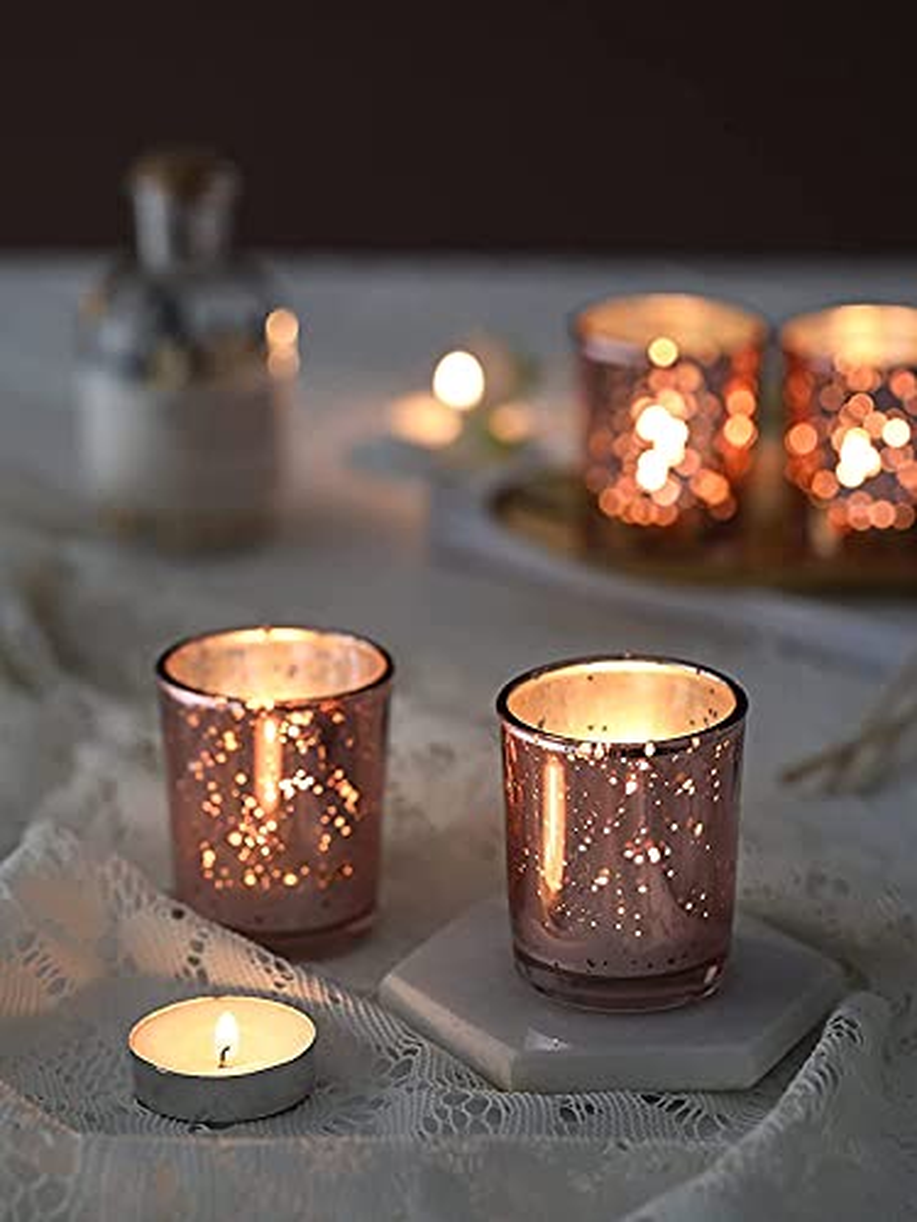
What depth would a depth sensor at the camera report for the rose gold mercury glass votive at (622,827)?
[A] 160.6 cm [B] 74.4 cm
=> B
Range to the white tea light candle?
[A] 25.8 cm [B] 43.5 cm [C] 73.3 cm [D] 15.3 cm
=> C
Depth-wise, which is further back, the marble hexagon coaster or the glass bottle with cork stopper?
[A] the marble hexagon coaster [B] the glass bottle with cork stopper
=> B
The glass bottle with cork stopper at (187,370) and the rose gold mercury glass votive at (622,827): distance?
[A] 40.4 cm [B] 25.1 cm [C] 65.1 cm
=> A
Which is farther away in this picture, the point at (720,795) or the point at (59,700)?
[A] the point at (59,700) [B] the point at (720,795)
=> A
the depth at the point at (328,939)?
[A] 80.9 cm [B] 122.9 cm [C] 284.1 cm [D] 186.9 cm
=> A
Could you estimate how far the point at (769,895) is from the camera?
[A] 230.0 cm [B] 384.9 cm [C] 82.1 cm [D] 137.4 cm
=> C
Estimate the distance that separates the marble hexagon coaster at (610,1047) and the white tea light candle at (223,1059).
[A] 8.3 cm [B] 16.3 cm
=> A
